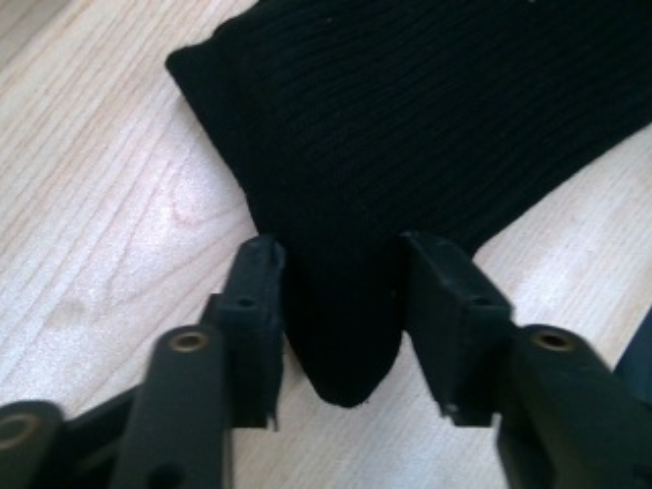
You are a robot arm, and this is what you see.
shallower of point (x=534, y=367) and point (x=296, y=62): point (x=534, y=367)
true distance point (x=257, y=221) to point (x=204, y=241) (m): 0.020
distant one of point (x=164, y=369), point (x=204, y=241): point (x=204, y=241)
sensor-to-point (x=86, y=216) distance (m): 0.112
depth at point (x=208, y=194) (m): 0.119
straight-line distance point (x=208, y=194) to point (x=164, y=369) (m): 0.067
